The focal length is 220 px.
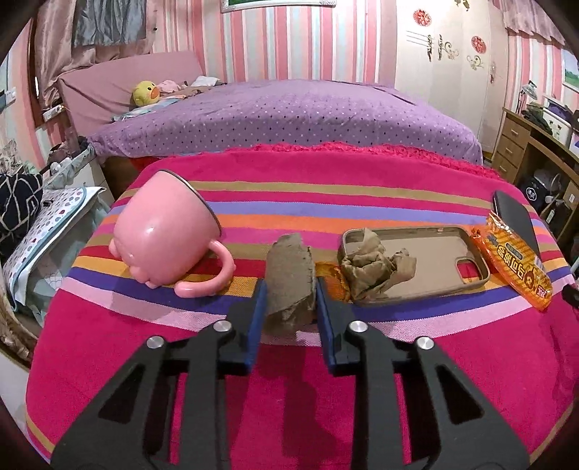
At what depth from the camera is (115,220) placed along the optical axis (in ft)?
0.726

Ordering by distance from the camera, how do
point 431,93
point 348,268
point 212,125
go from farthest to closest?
1. point 431,93
2. point 212,125
3. point 348,268

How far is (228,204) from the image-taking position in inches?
8.97

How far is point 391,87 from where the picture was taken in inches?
68.87

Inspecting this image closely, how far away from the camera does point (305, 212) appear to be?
0.715 feet

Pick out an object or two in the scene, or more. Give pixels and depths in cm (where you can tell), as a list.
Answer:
- crumpled brown paper scrap (289, 278): 11.9 cm
- orange snack wrapper (517, 268)
- pink mug (166, 239): 13.3 cm
- tan phone case (434, 260): 17.3 cm

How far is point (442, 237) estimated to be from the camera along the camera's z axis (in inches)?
7.53

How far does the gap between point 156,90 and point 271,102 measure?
1.200 metres

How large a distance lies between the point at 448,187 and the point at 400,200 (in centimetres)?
9.8

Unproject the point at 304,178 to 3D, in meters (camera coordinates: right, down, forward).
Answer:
(0.017, -0.060, 0.256)

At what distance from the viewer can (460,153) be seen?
73.4 centimetres

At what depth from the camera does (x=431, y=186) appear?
0.246 meters

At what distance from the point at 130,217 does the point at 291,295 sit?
0.120 metres

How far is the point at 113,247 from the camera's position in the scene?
0.125 metres

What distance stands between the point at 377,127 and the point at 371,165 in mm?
616

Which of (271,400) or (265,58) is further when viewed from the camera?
(265,58)

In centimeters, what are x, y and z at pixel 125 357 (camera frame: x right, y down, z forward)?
(-11.8, 9.2, 10.8)

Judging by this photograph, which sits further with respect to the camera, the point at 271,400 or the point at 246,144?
the point at 246,144
